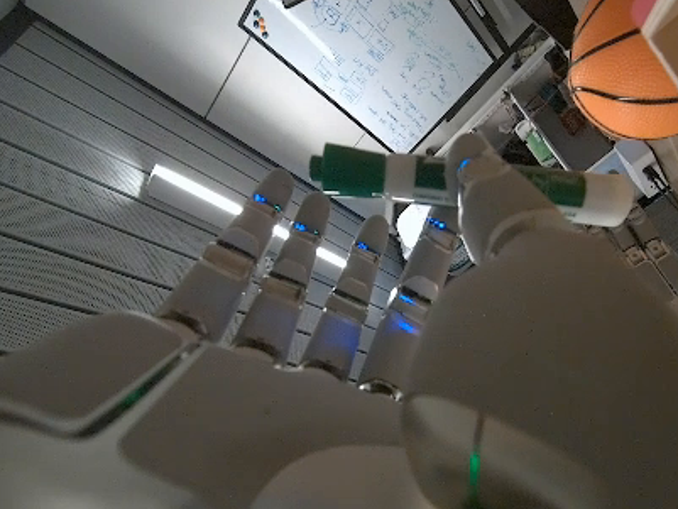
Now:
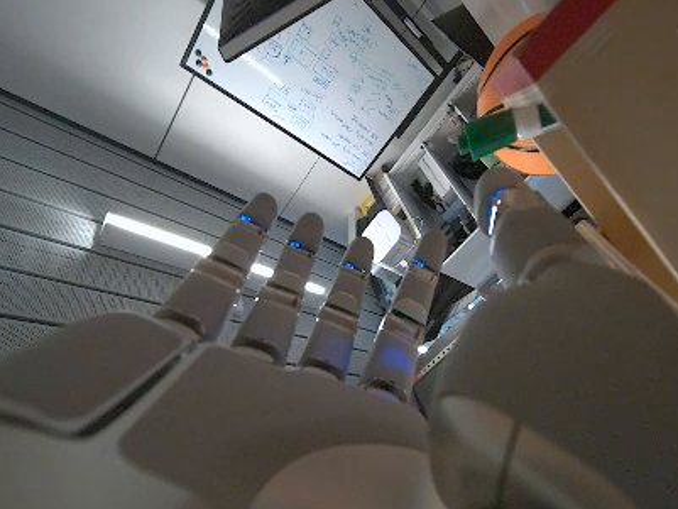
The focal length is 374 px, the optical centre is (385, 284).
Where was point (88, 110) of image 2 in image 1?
[147, 63]
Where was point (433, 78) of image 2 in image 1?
[491, 62]
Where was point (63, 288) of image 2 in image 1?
[109, 231]
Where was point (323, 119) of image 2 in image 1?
[373, 93]
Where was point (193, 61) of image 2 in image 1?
[251, 22]
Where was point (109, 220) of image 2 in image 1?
[157, 172]
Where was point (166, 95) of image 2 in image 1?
[221, 55]
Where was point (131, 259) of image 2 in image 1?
[173, 213]
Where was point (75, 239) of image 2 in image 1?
[124, 186]
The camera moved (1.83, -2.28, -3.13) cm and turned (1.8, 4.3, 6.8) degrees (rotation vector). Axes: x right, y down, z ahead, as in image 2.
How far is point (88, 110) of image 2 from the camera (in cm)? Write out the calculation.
In image 1: (147, 63)
Lens distortion: small, but non-square pixels can throw off triangulation
Depth by eye ≈ 200.3 cm
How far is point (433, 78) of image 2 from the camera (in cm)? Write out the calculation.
In image 1: (491, 62)
Lens distortion: small, but non-square pixels can throw off triangulation
Depth by eye ≈ 225.0 cm
